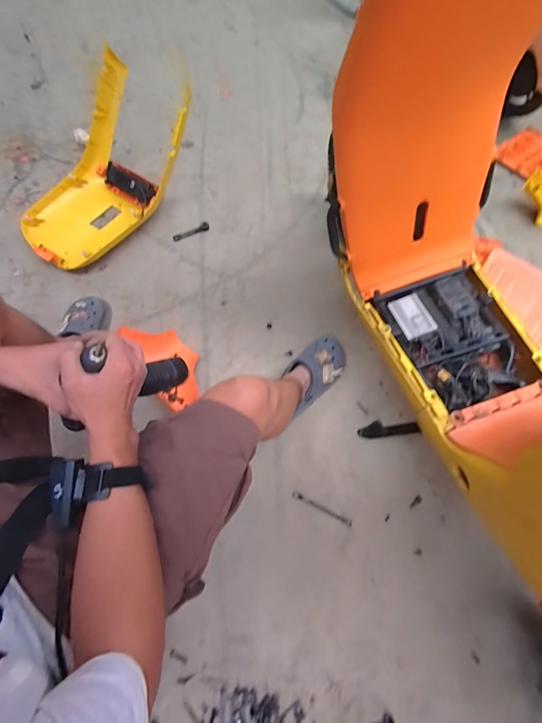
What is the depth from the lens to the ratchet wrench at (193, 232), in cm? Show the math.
Opposite edges: (172, 238), (209, 225)
Actual span across the view ≈ 13.3 cm
Span in the image = √((209 − 172)² + (238 − 225)²) = 39 px
Focal length ≈ 350 px
Depth = focal length × actual span / span in the image = 350 × 13.3 / 39 = 119.4 cm
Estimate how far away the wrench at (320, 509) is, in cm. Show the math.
Opposite edges: (293, 493), (352, 524)
Actual span across the view ≈ 15.1 cm
Span in the image = √((352 − 293)² + (524 − 493)²) = 67 px
Depth = focal length × actual span / span in the image = 350 × 15.1 / 67 = 78.9 cm
